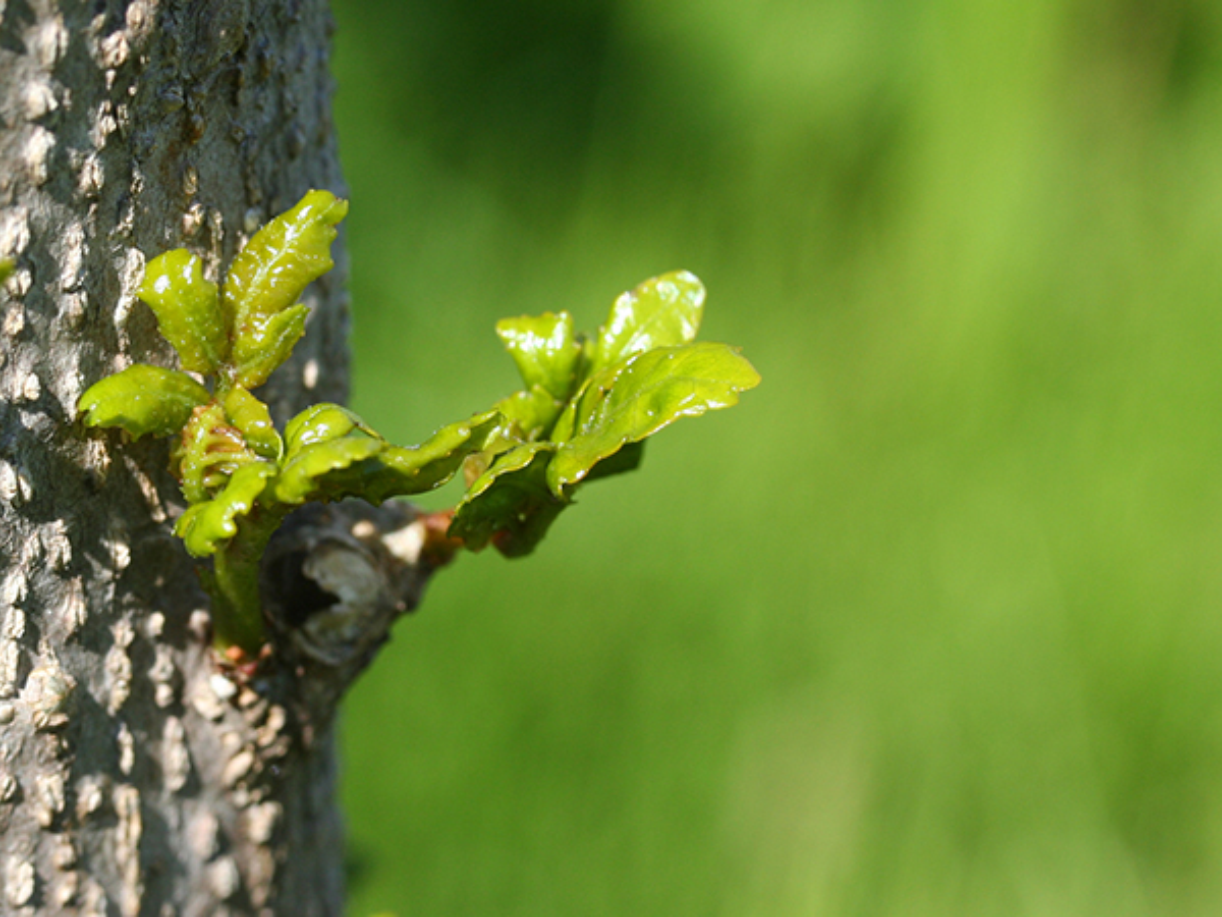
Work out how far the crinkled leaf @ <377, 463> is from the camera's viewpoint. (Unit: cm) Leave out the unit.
16.7

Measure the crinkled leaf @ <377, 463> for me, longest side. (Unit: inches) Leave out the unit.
0.8

